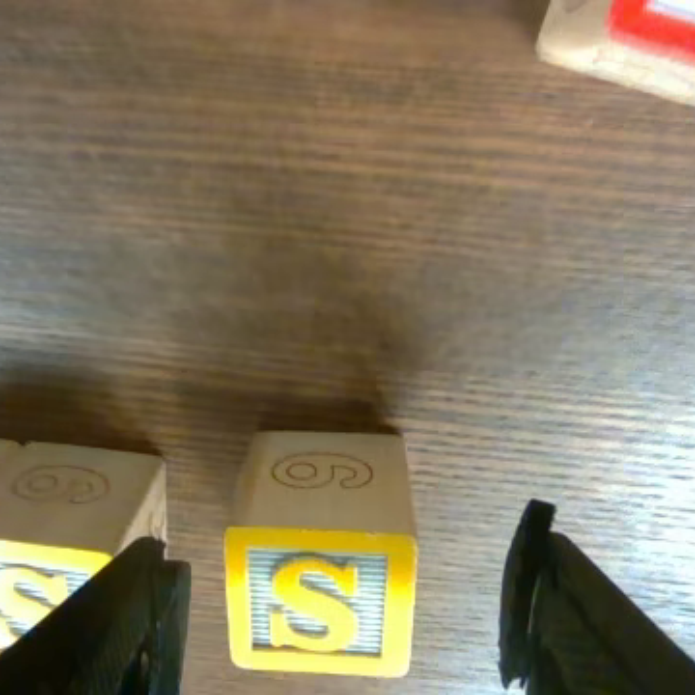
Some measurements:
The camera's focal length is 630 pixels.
Seen from the camera, in which direction would pushing the yellow-faced cube at (321, 537) sideways first bring it nearer to the wooden cube at (72, 500): left or right?
left
If the robot clears objects from left to right in the image, which does it pick first, the yellow-faced cube at (321, 537) or the wooden cube at (72, 500)?
the wooden cube
